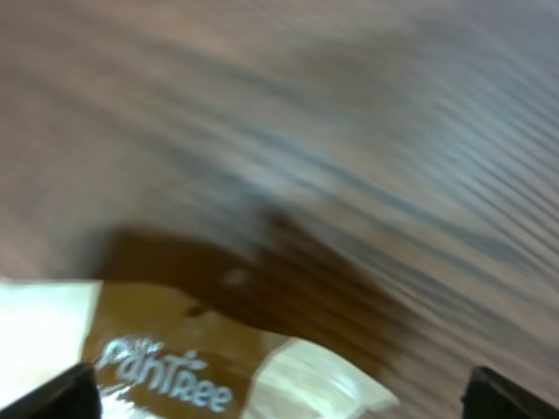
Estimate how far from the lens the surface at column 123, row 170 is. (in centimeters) 19.3 centimeters
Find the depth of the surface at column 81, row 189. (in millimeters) 197 millimeters
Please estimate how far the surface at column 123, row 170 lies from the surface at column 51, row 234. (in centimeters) 4.7 centimeters
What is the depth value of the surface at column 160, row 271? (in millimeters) 196 millimeters
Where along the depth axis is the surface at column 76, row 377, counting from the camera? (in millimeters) 85 millimeters
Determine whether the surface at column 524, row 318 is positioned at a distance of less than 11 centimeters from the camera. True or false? False
